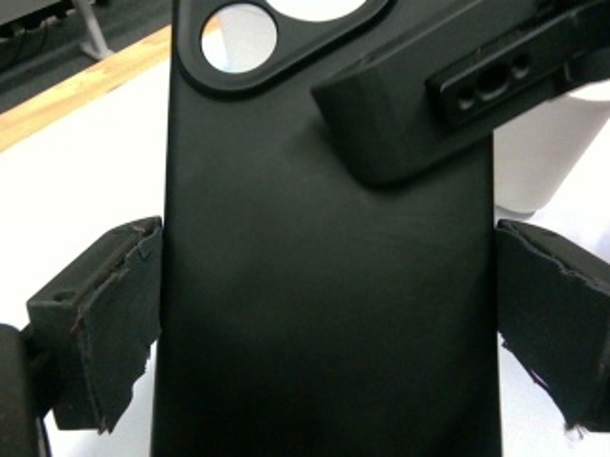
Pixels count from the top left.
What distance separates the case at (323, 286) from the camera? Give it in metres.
Looks like 0.091 metres.
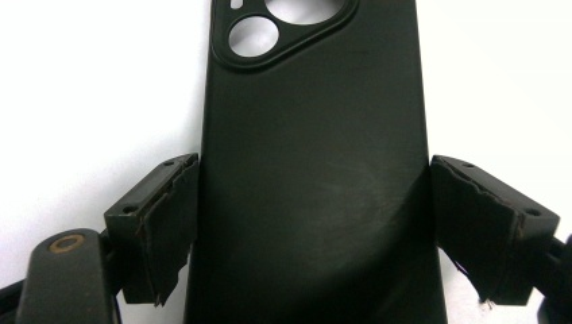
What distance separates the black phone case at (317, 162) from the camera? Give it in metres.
Looks like 0.094 metres.
